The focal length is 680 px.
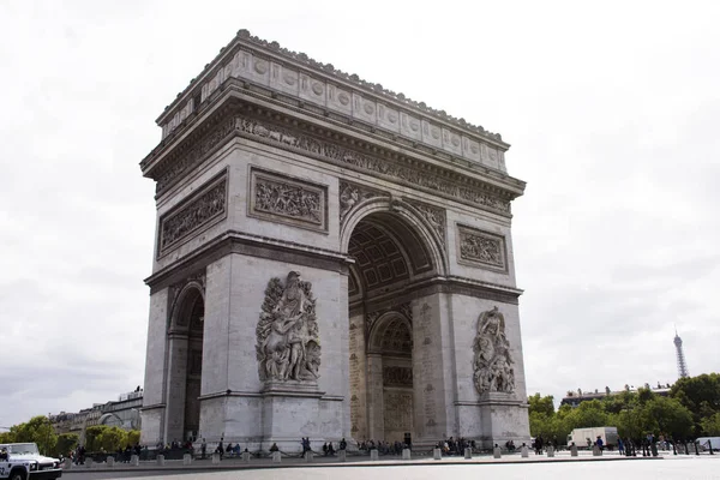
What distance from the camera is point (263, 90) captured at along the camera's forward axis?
28.1m

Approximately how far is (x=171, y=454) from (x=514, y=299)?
62.5 ft

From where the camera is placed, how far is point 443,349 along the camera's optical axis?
104 feet

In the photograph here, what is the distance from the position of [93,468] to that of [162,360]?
6.06 metres

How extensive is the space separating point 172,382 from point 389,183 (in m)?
13.2

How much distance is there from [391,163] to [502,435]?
13731mm

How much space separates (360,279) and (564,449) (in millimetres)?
24024

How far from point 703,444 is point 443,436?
21166mm

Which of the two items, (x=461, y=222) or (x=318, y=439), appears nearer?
(x=318, y=439)

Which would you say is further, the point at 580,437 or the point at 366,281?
the point at 580,437

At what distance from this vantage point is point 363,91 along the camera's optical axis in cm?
3256

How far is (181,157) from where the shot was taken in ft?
104

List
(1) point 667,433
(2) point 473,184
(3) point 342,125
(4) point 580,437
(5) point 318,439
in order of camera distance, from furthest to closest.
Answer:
(1) point 667,433 > (4) point 580,437 > (2) point 473,184 > (3) point 342,125 > (5) point 318,439

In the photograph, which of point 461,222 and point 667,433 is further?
point 667,433

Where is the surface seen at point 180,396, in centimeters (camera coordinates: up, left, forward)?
(-674, 772, 2941)

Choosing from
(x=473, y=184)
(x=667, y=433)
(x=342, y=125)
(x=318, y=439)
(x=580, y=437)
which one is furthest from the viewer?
(x=667, y=433)

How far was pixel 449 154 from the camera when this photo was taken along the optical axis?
34.5 metres

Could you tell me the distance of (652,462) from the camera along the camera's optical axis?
22.8m

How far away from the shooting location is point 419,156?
33.1m

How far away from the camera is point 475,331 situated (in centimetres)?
3316

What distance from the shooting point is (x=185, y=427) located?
1155 inches

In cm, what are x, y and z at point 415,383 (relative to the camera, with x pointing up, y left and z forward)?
(-687, -267, 3275)

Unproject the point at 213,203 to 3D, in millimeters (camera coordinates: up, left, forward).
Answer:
(1516, 6087, 28297)
